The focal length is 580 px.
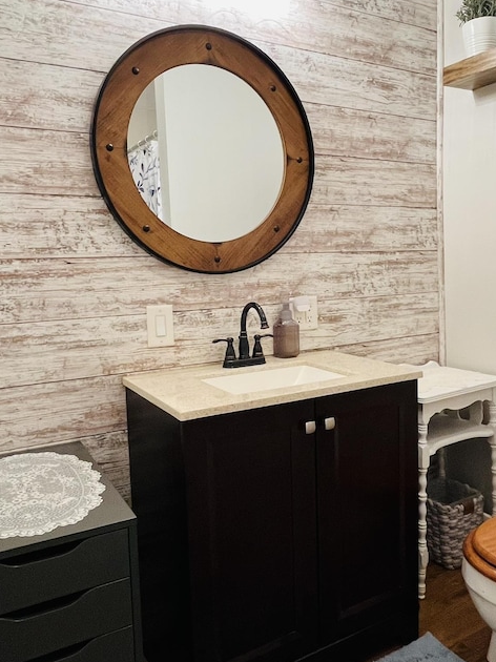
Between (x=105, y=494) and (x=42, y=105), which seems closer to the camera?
(x=105, y=494)

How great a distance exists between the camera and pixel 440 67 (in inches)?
95.6

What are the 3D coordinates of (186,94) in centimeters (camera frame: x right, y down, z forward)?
(-20, -78, 192)

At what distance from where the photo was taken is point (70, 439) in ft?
6.03

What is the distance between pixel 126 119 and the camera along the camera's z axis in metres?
1.82

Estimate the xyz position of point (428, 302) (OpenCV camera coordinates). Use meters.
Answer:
(0.79, -0.13, 2.53)

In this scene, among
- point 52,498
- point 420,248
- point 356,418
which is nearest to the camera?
point 52,498

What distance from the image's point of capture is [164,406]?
1505 mm

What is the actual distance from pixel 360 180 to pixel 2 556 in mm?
1796

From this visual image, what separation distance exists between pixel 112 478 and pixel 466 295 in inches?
62.8

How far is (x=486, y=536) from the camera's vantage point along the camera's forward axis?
66.7 inches

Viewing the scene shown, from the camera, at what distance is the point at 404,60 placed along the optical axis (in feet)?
7.71

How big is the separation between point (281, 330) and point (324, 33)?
3.71 feet

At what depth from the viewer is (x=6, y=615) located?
3.89ft

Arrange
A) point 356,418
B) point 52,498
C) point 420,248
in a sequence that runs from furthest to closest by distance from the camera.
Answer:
point 420,248 > point 356,418 > point 52,498

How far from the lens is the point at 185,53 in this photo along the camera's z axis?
1.90 m

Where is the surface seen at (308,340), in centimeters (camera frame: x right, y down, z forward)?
(23, 4, 223)

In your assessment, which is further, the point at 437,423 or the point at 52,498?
the point at 437,423

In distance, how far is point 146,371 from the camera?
1.94 meters

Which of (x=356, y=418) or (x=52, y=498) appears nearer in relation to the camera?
(x=52, y=498)

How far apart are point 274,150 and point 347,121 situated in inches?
14.3

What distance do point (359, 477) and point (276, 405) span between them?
39 cm

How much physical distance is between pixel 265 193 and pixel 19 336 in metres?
0.95
